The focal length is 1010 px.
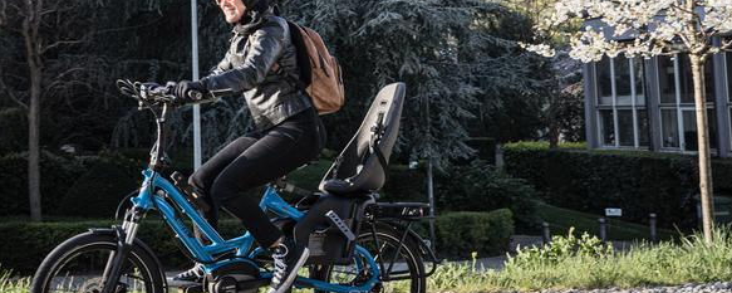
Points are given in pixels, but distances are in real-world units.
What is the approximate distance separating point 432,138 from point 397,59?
2.10 metres

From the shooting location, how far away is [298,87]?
5006 millimetres

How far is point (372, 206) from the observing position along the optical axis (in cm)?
525

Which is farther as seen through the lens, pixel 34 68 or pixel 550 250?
pixel 34 68

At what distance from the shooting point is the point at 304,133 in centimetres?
494

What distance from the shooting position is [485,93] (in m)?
22.2

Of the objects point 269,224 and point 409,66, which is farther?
point 409,66

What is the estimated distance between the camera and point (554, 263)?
8.93 m

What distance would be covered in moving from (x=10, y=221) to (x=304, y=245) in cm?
1523

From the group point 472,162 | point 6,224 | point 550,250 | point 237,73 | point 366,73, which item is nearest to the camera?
point 237,73

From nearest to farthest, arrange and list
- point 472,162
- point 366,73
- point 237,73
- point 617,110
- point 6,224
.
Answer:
point 237,73
point 6,224
point 366,73
point 472,162
point 617,110

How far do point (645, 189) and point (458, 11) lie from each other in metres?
9.05

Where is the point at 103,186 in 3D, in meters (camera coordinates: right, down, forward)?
(-5.61, 0.86, 21.62)

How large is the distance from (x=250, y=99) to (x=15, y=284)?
3735 millimetres

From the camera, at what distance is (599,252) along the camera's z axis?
936cm

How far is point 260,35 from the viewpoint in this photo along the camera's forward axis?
4.83 m

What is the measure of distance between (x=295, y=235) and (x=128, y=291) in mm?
839

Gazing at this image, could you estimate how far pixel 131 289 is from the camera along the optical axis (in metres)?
4.70

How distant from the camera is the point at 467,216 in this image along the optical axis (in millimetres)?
19052

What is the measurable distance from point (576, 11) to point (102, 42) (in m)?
13.8

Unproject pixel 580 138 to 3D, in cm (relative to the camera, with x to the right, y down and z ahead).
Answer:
(907, -32, 4241)

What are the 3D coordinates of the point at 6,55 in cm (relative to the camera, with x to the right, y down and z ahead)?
(-921, -232, 2592)

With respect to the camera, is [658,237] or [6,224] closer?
[6,224]
